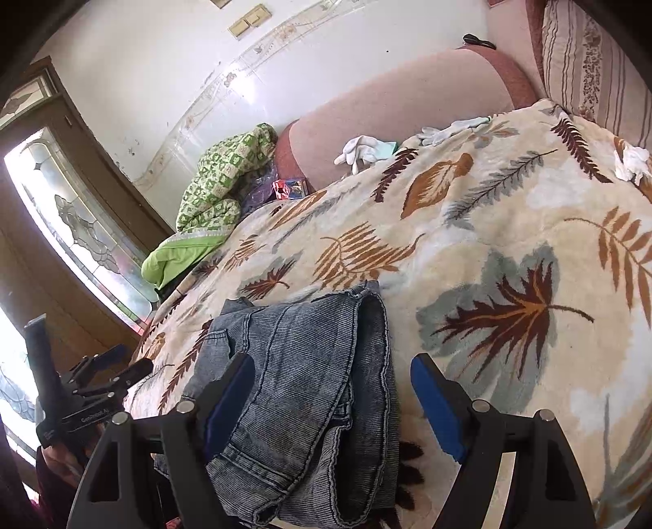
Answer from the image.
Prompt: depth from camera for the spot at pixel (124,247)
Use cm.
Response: approx. 94.2 cm

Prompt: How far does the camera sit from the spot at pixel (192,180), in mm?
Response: approx. 762 mm

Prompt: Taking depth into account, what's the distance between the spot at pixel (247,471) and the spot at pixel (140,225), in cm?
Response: approx. 141.2 cm

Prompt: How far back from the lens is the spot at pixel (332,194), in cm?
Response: approx. 54.5 cm

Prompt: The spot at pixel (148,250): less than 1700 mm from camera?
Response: yes

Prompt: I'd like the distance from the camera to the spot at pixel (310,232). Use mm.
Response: approx. 451 mm

